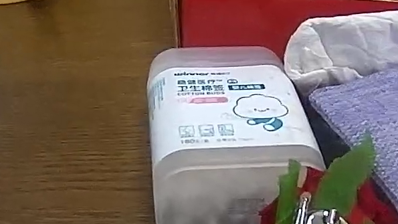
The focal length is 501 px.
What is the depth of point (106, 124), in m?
0.262
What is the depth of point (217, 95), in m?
0.192
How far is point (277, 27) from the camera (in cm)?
21.4
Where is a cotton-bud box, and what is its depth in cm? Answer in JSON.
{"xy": [225, 144], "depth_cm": 17.1}
